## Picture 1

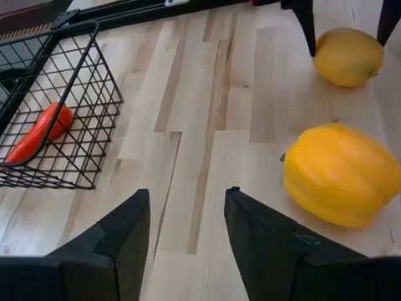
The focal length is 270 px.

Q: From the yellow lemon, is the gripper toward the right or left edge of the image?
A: Left
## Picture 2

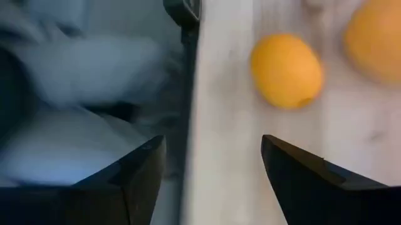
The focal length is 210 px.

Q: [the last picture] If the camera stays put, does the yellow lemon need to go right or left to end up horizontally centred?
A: Left
